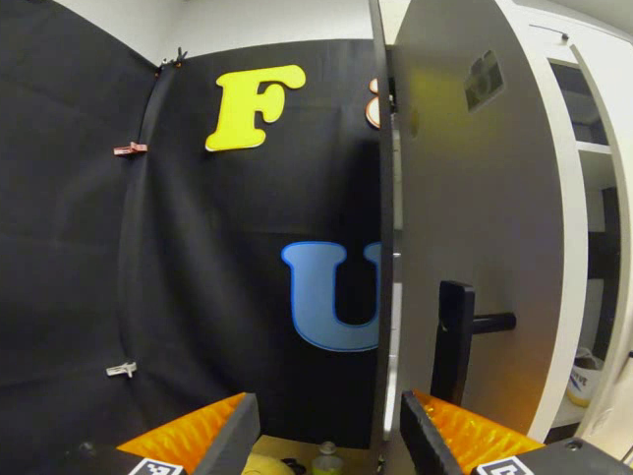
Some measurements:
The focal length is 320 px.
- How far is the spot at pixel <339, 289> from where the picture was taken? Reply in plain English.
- That's 79.8 centimetres.
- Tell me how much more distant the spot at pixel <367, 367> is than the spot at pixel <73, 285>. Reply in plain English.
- 16.8 centimetres more distance.
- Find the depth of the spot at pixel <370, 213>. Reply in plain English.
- Its depth is about 79.9 centimetres.
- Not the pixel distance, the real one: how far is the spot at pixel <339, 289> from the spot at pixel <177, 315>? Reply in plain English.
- It's about 47.3 centimetres.
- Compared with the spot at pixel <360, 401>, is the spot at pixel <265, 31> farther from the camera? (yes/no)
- Yes
